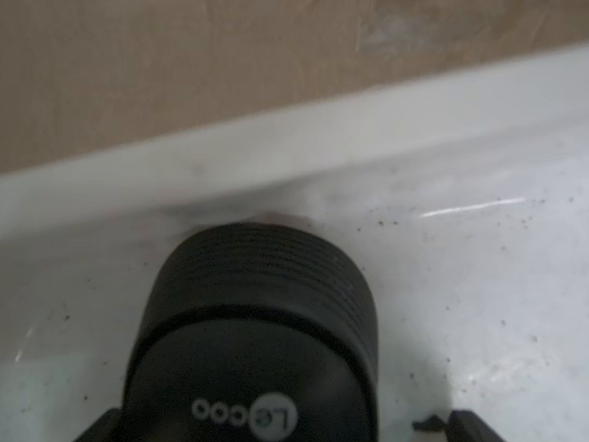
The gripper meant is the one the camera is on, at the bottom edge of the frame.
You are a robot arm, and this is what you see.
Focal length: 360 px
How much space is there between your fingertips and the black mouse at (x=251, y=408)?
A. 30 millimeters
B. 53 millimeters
A.
